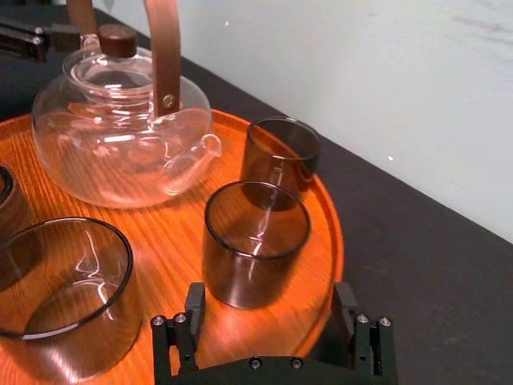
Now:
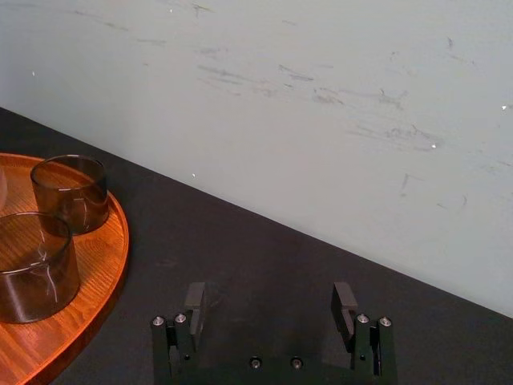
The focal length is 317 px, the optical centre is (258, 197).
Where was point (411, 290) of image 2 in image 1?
out of view
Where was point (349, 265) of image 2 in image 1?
out of view
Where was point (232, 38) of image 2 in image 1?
out of view
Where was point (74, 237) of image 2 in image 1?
[272, 213]
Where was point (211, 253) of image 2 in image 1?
[428, 264]
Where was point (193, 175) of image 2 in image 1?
[392, 158]
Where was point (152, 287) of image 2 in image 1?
[367, 296]
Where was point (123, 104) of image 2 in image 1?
[324, 64]
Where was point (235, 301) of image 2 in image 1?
[475, 344]
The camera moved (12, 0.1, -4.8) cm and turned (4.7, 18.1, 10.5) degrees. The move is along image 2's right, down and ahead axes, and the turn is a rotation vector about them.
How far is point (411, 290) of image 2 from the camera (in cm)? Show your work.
In image 1: out of view, so can't triangulate
Depth ≈ 36.3 cm
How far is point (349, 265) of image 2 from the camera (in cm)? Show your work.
In image 1: out of view, so can't triangulate
Depth ≈ 37.8 cm
